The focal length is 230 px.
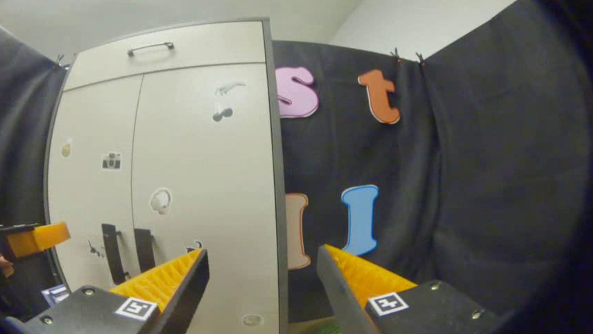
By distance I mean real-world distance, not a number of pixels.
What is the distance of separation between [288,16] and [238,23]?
1.36 meters

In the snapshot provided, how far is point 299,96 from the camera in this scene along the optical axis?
72.8cm

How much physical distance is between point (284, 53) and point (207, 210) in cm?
74.7

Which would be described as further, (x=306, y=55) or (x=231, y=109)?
(x=306, y=55)

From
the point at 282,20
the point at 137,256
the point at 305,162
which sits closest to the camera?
the point at 137,256

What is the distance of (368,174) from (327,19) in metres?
1.57

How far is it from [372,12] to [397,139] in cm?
121.0

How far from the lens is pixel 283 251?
33.9 cm

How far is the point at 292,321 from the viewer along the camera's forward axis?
2.191 ft

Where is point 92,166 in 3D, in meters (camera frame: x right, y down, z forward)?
(-0.376, 0.004, 0.283)

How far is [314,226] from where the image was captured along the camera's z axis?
2.323 ft

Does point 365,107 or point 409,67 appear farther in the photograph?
point 409,67

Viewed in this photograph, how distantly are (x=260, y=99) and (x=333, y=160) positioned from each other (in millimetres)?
424

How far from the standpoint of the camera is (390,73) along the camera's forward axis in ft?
2.77

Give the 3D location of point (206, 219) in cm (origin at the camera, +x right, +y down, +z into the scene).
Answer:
(-13.9, 9.5, 31.9)

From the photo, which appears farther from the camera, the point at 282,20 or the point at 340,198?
the point at 282,20

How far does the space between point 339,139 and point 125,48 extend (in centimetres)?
71.7

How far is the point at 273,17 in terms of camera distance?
4.482 feet

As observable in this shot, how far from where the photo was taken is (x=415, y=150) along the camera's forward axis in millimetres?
798

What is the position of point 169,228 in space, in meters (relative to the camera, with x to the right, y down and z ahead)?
(-0.201, 0.118, 0.303)

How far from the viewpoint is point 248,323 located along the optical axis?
0.30 meters

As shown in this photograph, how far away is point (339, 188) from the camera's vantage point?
730 millimetres

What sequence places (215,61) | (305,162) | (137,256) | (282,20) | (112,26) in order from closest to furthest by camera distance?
1. (137,256)
2. (215,61)
3. (305,162)
4. (112,26)
5. (282,20)
